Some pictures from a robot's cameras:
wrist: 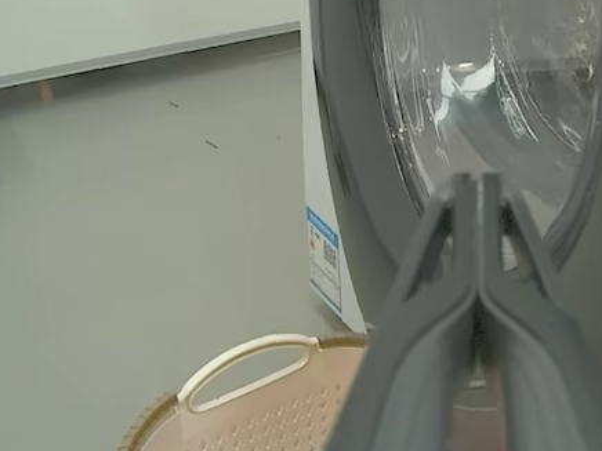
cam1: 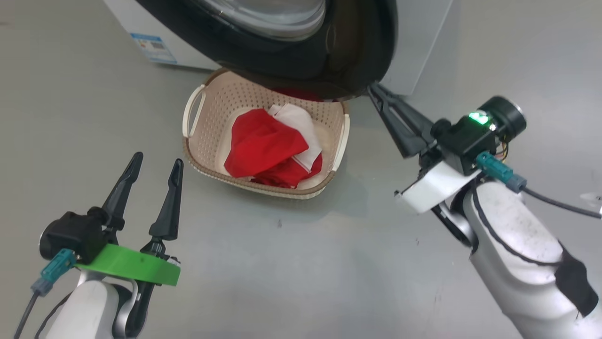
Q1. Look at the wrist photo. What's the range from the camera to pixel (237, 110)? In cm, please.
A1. 127.6

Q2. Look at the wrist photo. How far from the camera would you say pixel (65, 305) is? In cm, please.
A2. 84.2

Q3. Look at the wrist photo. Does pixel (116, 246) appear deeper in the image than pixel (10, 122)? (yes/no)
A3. no

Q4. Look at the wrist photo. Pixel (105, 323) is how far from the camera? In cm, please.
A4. 81.3

